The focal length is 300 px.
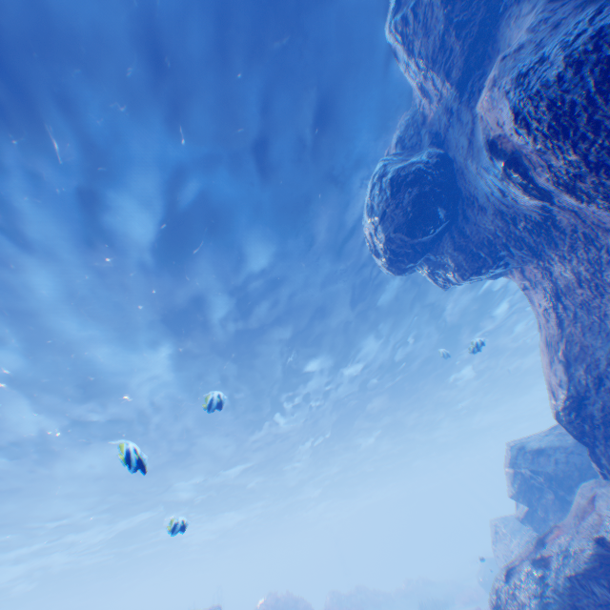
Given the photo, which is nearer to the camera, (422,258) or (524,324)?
(422,258)

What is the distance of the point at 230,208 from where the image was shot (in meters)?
9.49

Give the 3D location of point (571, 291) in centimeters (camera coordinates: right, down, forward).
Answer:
(537, -28, 614)

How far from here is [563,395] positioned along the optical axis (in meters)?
6.45

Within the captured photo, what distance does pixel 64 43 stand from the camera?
606 centimetres

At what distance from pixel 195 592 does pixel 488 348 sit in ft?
328

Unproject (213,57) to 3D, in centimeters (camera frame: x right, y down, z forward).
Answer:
(-208, -559, 689)

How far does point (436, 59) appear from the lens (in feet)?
20.3

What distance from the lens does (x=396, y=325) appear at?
56.9ft

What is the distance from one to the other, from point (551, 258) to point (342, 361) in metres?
13.2

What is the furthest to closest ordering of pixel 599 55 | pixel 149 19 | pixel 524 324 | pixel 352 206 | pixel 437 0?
pixel 524 324, pixel 352 206, pixel 149 19, pixel 437 0, pixel 599 55

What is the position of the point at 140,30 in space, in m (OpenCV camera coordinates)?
(-3.38, -5.63, 6.26)

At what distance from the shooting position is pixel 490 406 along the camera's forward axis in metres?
37.0

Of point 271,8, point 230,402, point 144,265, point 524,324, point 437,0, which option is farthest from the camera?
point 524,324

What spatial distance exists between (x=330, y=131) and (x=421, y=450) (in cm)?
4490

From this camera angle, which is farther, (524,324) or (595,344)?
(524,324)

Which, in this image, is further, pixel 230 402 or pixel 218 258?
pixel 230 402

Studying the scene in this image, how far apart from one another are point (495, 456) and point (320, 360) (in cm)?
7616

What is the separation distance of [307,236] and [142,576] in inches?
2305

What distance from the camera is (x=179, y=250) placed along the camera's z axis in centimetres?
996

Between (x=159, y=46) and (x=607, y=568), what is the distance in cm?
1321

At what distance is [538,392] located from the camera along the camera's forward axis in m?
39.5

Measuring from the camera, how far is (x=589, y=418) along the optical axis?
20.1 ft
